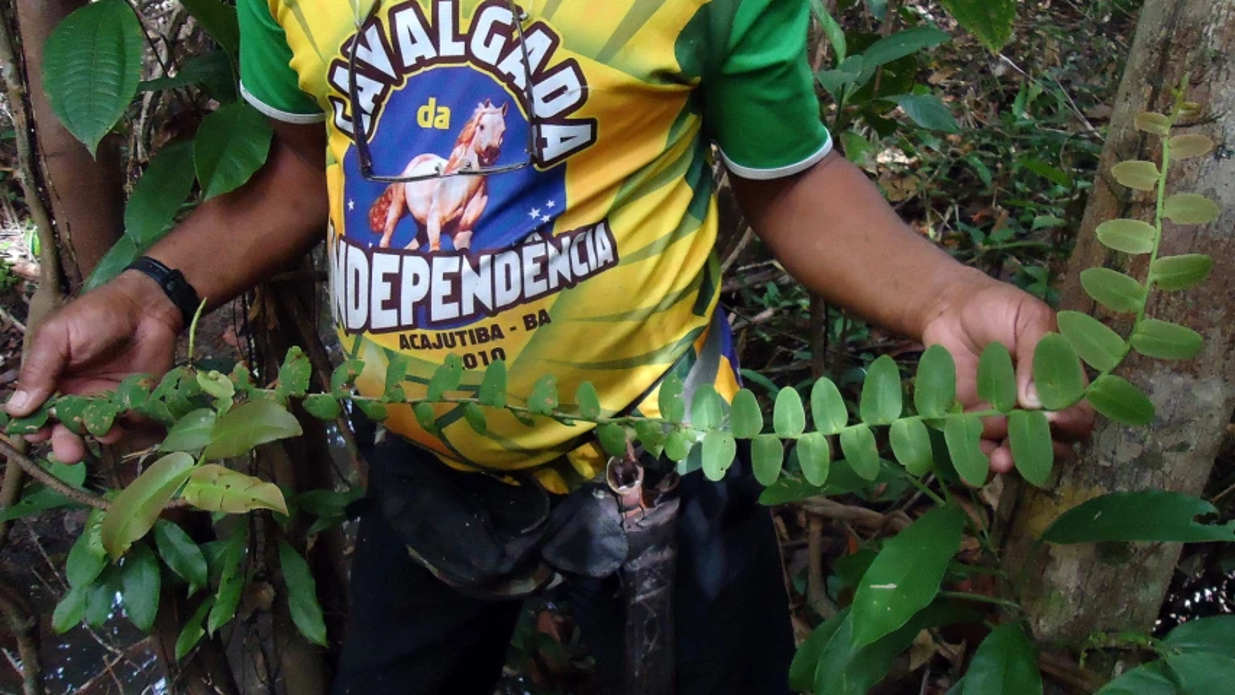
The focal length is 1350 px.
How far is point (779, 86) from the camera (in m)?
1.092
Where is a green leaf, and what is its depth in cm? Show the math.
Pixel: (905, 574)
Opposite edges: (853, 646), (956, 507)
Size in the image = √((956 - 853)² + (646 - 507)²) = 173 px
Physical size ≈ 12.0 cm
Depth = focal length × physical size / size in the image = 1350 × 12.0 / 173 = 93.6 cm
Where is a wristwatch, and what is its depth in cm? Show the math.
Pixel: (170, 285)
Opposite edges: (139, 258), (196, 310)
Size in the image = √((196 - 139)² + (310 - 258)²) = 77 px
Physical size ≈ 6.8 cm
Depth = focal length × physical size / size in the image = 1350 × 6.8 / 77 = 119.2 cm
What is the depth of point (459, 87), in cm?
108.4
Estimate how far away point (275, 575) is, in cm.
143.6
